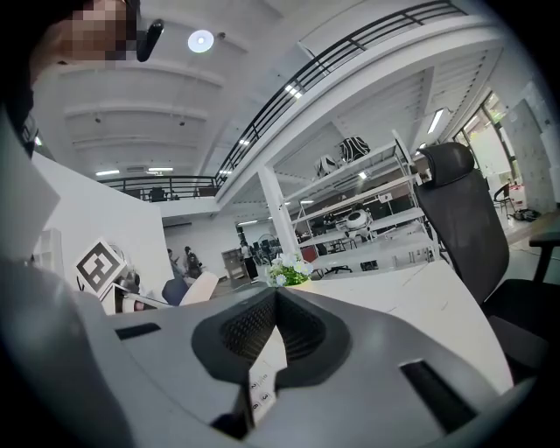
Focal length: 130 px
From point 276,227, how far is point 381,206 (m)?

It comes to 1.84 m.

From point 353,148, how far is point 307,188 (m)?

It comes to 0.87 m.

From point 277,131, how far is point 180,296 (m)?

It comes to 3.00 m.

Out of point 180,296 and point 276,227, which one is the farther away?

Point 276,227, it's more distant.

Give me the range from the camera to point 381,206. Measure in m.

Roughly 1.86 m.

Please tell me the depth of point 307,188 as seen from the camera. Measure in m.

The depth is 1.98 m.

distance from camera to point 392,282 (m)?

0.31 m, roughly.

